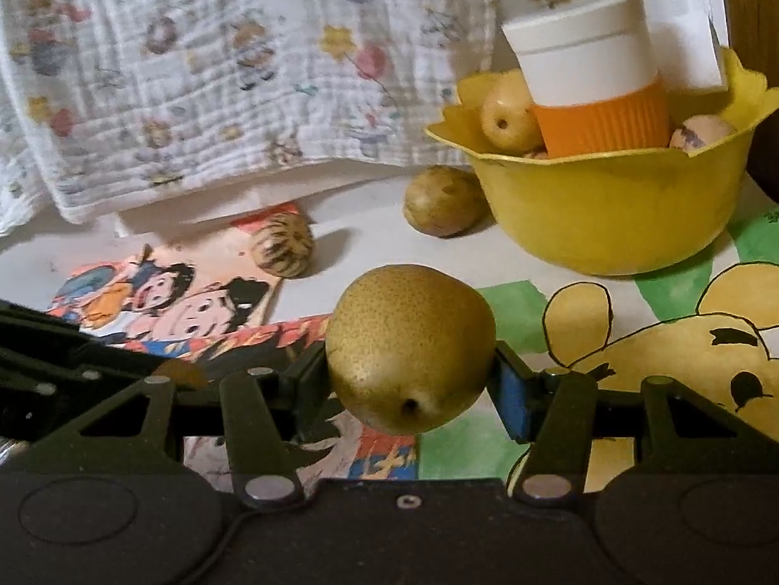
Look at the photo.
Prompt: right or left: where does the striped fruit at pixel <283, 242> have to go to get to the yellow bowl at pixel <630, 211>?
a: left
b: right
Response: b

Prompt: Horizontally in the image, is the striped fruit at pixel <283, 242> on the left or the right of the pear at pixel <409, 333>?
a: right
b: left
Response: b

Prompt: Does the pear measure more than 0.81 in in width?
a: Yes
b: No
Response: a

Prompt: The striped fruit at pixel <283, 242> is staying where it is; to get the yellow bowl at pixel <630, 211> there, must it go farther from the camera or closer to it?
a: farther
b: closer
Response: a

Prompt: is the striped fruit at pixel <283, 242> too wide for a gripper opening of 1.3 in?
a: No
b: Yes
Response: b

